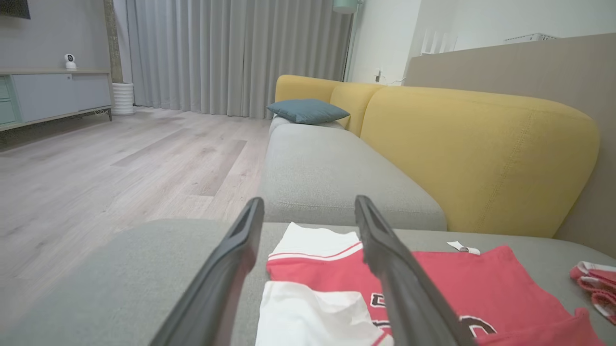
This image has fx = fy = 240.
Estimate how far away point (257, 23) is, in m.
3.156
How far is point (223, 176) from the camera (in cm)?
150.8
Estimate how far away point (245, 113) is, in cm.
361.6
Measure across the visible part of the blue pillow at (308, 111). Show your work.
Physical span ~ 57.3 cm
Endpoints: (272, 111), (346, 111)
Apparent span = 346 - 272 = 74 px
